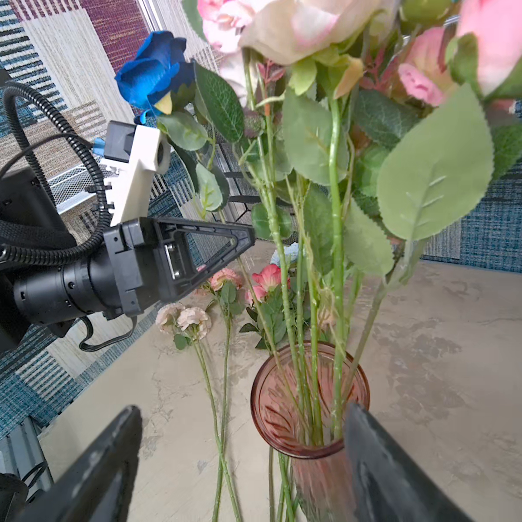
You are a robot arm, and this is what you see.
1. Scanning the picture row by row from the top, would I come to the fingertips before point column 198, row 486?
Yes.
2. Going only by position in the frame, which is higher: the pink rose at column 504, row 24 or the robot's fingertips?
The pink rose at column 504, row 24.
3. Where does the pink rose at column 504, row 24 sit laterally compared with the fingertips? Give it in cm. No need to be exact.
10 cm right.
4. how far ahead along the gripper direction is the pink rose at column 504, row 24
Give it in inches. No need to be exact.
About 3 in.
